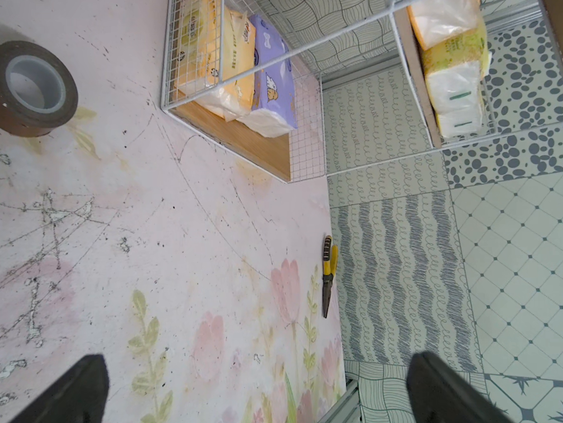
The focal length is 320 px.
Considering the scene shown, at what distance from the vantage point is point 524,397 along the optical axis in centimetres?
65.7

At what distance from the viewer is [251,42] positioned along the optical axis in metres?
0.416

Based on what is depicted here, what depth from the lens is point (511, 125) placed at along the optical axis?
71.4 cm

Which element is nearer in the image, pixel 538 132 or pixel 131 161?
pixel 131 161

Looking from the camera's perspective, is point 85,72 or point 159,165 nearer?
point 85,72

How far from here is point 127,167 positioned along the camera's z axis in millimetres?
293

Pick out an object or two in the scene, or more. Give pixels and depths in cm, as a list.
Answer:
- brown tape roll (24, 87): 20.8 cm

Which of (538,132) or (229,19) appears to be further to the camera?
(538,132)

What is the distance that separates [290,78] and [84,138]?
318 mm

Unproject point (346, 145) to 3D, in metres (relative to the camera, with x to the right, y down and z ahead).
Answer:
(0.174, -0.174, 0.889)

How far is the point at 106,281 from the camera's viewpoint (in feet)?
0.868

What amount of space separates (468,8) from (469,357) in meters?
0.655

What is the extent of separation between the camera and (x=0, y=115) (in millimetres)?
193

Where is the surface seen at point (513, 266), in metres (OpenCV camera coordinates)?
(0.459, 0.099, 0.683)

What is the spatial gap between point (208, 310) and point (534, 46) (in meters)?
0.841

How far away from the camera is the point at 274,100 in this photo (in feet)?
1.393

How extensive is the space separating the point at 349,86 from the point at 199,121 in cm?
64.6

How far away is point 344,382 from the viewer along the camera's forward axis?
72.5 cm
